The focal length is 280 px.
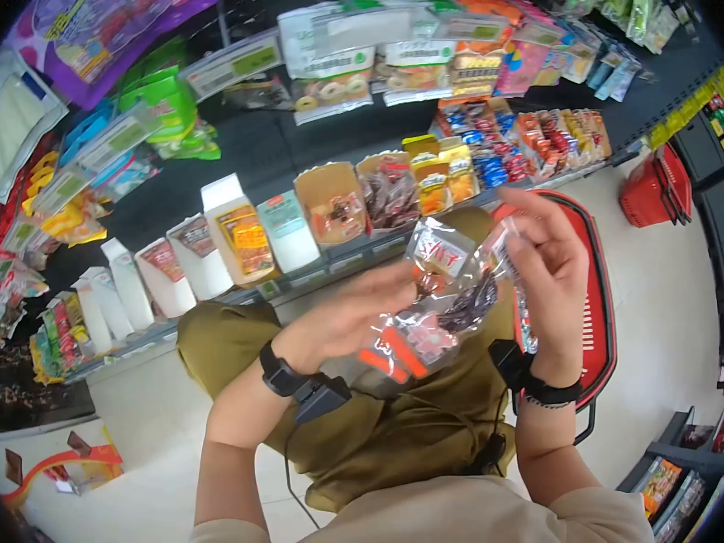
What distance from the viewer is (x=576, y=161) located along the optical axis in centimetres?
65.6

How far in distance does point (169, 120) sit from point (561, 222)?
1.351 ft

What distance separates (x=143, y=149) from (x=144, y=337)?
1.549ft

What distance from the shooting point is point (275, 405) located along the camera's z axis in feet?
0.91

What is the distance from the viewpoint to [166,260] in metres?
0.52

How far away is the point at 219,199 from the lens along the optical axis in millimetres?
469

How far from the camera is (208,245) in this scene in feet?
1.90

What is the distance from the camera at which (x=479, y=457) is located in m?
0.32

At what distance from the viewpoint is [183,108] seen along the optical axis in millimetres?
239

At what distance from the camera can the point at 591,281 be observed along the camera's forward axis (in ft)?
1.59

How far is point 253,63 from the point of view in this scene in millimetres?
181

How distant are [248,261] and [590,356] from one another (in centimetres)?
84.1

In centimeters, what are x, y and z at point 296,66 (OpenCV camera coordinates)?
(-8.2, -25.7, 27.3)

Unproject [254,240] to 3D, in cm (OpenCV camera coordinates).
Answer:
(-23.5, -6.7, 57.5)

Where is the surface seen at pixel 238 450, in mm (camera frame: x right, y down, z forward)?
(-145, 212, 256)
